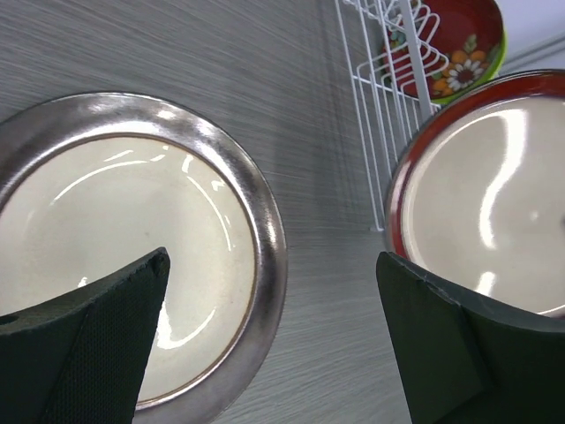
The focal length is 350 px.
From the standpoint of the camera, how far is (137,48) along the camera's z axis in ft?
0.866

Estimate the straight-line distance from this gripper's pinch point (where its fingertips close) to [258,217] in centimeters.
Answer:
13.9

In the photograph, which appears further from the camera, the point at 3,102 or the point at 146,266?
the point at 3,102

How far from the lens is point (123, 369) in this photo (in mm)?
103

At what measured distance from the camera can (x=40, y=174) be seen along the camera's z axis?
19.4cm

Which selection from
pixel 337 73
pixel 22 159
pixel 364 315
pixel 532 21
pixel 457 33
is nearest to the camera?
pixel 22 159

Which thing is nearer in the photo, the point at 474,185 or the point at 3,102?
the point at 3,102

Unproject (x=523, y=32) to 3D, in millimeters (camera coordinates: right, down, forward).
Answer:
(497, -376, 711)

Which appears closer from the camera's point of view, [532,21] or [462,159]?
[462,159]

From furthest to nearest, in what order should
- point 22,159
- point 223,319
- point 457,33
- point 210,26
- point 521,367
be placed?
point 457,33 > point 210,26 > point 223,319 > point 22,159 > point 521,367

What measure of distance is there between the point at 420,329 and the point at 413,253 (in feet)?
0.518

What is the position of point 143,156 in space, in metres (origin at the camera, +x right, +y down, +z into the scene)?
(-0.095, -0.039, 0.235)

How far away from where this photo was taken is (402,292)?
11.9cm

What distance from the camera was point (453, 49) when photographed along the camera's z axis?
0.483 meters

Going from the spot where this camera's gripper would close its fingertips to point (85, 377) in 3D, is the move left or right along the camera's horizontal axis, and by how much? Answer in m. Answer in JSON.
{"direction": "left", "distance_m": 0.044}

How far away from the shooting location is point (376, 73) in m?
0.514

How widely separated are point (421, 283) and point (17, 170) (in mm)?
211

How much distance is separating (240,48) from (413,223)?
9.16 inches

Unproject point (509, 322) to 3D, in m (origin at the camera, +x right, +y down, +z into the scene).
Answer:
(0.047, 0.022, 0.070)

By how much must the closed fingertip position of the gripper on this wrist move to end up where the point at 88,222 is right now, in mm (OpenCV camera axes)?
(-116, -13, 62)

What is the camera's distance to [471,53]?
473 millimetres

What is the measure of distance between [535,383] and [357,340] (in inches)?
13.75

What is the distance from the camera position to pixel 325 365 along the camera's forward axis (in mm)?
348

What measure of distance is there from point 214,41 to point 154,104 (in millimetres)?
114

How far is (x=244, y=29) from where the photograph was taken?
0.345 metres

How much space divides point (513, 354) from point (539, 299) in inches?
9.34

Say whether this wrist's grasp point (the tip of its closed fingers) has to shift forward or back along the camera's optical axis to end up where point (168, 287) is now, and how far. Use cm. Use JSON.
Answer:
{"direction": "forward", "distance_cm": 9.3}
